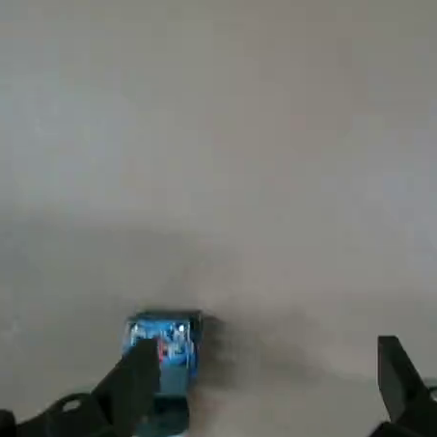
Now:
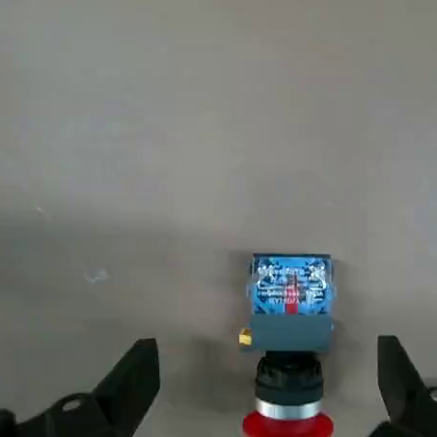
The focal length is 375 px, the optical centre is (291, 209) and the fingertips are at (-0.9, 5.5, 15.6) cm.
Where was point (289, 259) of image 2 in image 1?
[156, 323]
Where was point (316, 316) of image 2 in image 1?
[176, 369]
